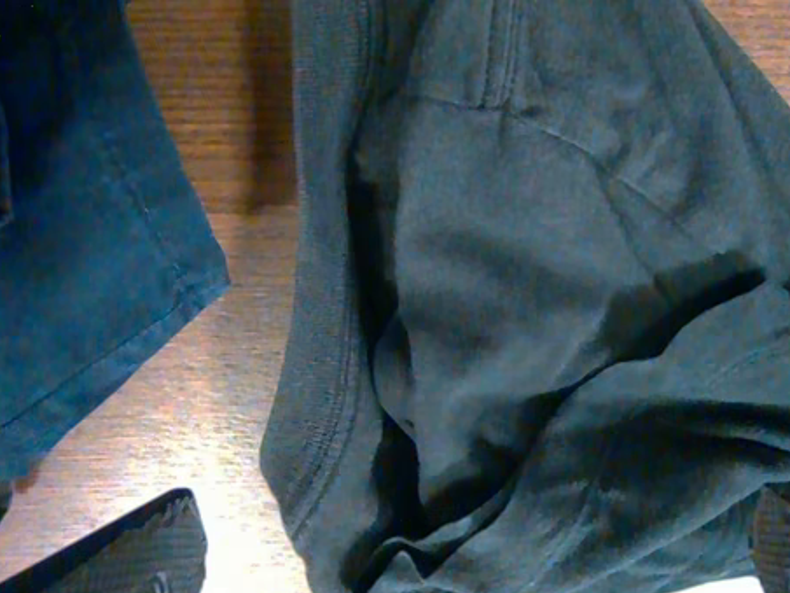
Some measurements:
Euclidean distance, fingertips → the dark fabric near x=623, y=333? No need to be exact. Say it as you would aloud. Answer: ten centimetres
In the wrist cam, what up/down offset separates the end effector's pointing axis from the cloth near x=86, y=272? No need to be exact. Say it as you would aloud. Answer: up: three centimetres
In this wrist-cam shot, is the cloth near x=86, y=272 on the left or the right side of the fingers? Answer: left
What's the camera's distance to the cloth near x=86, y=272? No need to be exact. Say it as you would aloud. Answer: twelve centimetres
